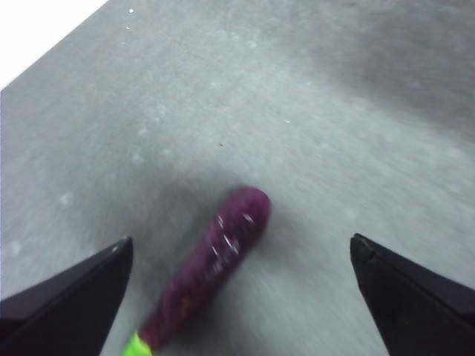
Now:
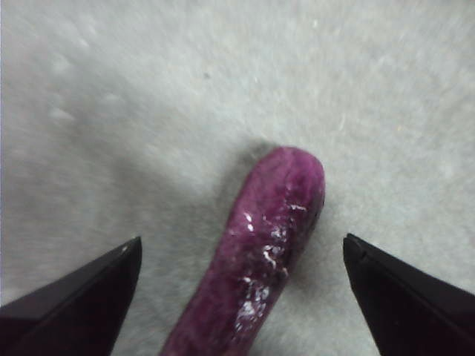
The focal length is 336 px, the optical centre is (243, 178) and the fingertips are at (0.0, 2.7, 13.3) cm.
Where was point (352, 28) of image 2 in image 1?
[308, 126]
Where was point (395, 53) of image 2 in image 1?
[332, 143]
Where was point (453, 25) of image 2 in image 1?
[370, 129]
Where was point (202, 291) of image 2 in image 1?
[191, 254]
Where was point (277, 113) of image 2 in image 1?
[257, 170]
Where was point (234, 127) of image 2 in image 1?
[230, 175]
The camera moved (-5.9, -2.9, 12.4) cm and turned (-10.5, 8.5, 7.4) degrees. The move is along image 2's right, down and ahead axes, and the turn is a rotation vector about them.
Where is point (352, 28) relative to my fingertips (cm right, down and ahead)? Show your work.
Match in image 1: (308, 126)
Lens distortion: small
With the camera's turn undone = (308, 126) rotated by (10.5, -8.5, -7.4) degrees = (248, 57)
Disparity in x = 248 − 352 = -104 px
Pixels from centre = 248 − 243 = 5 px
Depth = (focal length × move right − pixels from centre × move ahead) ÷ disparity = (336 × (-5.9) − 5 × 12.4) ÷ (-104) = (-1982.4 − 62) ÷ (-104) = -2044.4 ÷ (-104) = 19.7 cm
Right of the camera = (x − centre x) × depth ÷ focal length = (352 − 243) × 19.7 ÷ 336 = 6.4 cm
Down from the camera = (y − centre y) × depth ÷ focal length = (28 − 178) × 19.7 ÷ 336 = -8.8 cm
From the fingertips = (right, down, depth) − fingertips = (6.4, -8.8, 19.7) − (0.0, 2.7, 13.3) = (6.4, -11.5, 6.4) cm
Would the fingertips close on that exact spot? no
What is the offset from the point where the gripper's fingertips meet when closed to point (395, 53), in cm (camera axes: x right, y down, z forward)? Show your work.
Match in image 1: (332, 143)
Lens distortion: small
With the camera's turn undone = (332, 143) rotated by (10.5, -8.5, -7.4) degrees = (273, 72)
Disparity in x = 273 − 395 = -122 px
Pixels from centre = 273 − 243 = 30 px
Depth = (focal length × move right − pixels from centre × move ahead) ÷ disparity = (336 × (-5.9) − 30 × 12.4) ÷ (-122) = (-1982.4 − 372) ÷ (-122) = -2354.4 ÷ (-122) = 19.3 cm
Right of the camera = (x − centre x) × depth ÷ focal length = (395 − 243) × 19.3 ÷ 336 = 8.7 cm
Down from the camera = (y − centre y) × depth ÷ focal length = (53 − 178) × 19.3 ÷ 336 = -7.2 cm
From the fingertips = (right, down, depth) − fingertips = (8.7, -7.2, 19.3) − (0.0, 2.7, 13.3) = (8.7, -9.9, 6.0) cm
Would the fingertips close on that exact spot? no
